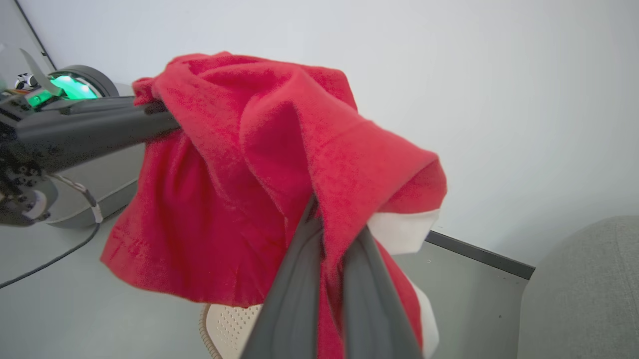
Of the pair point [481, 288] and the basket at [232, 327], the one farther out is point [481, 288].
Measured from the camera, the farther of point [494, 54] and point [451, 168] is point [451, 168].
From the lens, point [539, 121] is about 15 in away.
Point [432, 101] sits 18 in from the camera.
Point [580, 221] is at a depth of 17 in.
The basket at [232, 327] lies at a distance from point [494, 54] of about 24 in.
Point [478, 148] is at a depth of 18 in.
